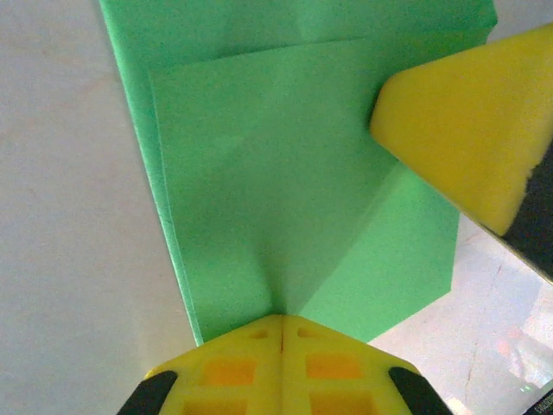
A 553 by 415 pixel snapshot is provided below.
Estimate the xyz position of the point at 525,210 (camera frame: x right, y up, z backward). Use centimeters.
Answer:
(4.0, -0.1, -5.4)

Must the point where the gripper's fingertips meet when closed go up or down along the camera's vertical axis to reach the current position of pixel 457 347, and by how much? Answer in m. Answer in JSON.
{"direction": "down", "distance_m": 0.036}

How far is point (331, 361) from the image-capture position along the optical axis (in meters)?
0.07

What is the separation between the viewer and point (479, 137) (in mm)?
59

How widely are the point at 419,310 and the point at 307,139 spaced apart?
95 mm

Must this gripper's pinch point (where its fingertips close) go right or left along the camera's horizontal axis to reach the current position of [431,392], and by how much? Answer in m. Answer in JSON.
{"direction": "right", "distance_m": 0.024}

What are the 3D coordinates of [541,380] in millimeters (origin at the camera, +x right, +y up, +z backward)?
(232, -153, -296)

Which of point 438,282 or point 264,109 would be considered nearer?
point 264,109

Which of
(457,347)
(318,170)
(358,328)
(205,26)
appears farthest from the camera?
(457,347)

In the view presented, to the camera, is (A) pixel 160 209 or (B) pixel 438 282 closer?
(A) pixel 160 209

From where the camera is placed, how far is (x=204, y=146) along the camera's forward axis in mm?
65

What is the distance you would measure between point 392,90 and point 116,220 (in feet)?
0.21

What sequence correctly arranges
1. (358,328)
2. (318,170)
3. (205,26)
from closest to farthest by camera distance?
(205,26) < (318,170) < (358,328)

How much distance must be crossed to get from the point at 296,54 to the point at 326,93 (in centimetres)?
1.1

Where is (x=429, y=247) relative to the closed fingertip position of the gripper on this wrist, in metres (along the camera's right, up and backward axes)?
(0.051, 0.021, -0.025)

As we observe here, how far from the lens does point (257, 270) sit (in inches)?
3.24

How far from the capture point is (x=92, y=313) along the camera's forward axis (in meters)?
0.07

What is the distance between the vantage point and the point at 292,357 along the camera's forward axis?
0.07 metres

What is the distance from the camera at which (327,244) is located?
0.300 feet

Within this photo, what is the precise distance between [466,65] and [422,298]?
0.09 m

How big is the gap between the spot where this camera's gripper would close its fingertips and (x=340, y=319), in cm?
2.2

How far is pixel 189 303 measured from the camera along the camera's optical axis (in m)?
0.08

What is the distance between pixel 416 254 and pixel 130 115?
9.8 centimetres

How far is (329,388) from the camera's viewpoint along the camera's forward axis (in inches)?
2.28

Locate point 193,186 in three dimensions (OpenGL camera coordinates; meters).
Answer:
(-0.016, 0.004, -0.067)

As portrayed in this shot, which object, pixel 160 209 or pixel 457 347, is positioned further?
pixel 457 347

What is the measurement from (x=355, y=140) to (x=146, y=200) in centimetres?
5.0
